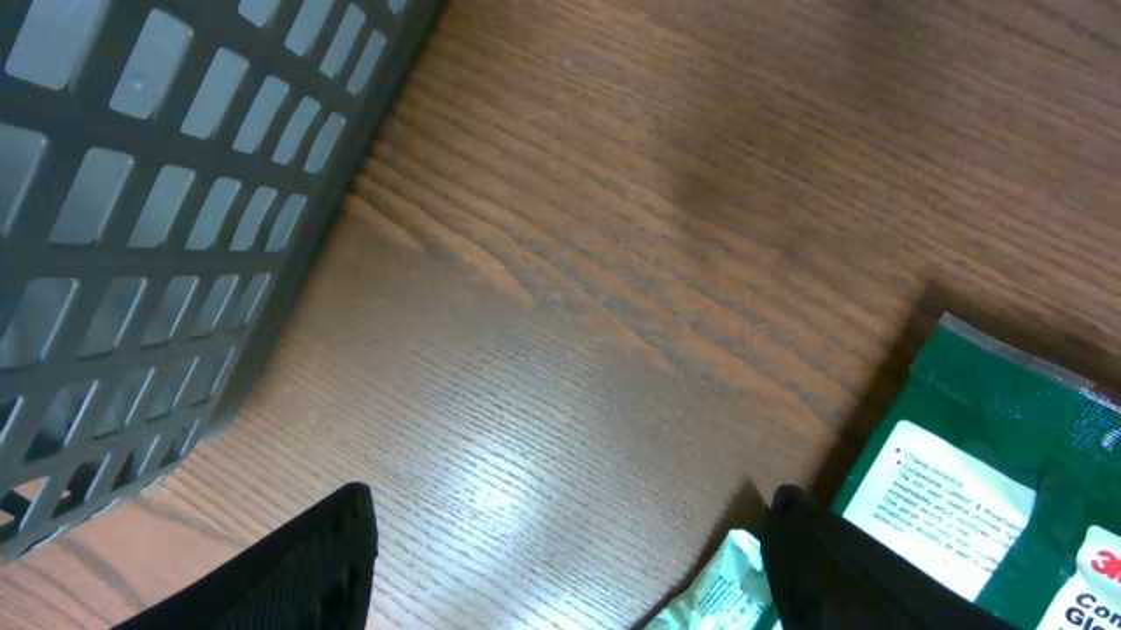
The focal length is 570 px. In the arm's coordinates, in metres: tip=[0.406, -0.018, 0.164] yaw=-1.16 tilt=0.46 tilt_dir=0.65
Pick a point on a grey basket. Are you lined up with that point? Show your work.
Grey basket: at (158, 210)
Where the gripper would land: (606, 384)
Offset right in the image ~ -0.125 m
Offset up in the image ~ 0.062 m
Image right, in the arm's axes = (cos(yaw), sin(yaw)) = (cos(-1.16), sin(-1.16)) = (0.399, -0.917)
Image up, in the arm's axes = (-sin(yaw), cos(yaw)) = (0.917, 0.399)
Move = offset right * image right + offset up * image up = -0.125 * (0.399, -0.917) + 0.062 * (0.917, 0.399) = (0.007, 0.139) m
Target = tip + move = (0.406, -0.018) + (0.007, 0.139) = (0.413, 0.121) m
Distance to move = sqrt(0.007**2 + 0.139**2) = 0.139 m
Lined up (within 0.02 m)? 0.139 >= 0.02, so no
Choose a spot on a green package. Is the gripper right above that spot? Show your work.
Green package: at (999, 473)
Where the gripper would land: (606, 384)
Offset right in the image ~ 0.147 m
Offset up in the image ~ -0.024 m
Image right, in the arm's axes = (cos(yaw), sin(yaw)) = (cos(-1.16), sin(-1.16)) = (0.399, -0.917)
Image up, in the arm's axes = (-sin(yaw), cos(yaw)) = (0.917, 0.399)
Move = offset right * image right + offset up * image up = 0.147 * (0.399, -0.917) + (-0.024) * (0.917, 0.399) = (0.037, -0.144) m
Target = tip + move = (0.406, -0.018) + (0.037, -0.144) = (0.443, -0.162) m
Distance to move = sqrt(0.037**2 + (-0.144)**2) = 0.149 m
Lined up (within 0.02 m)? 0.149 >= 0.02, so no
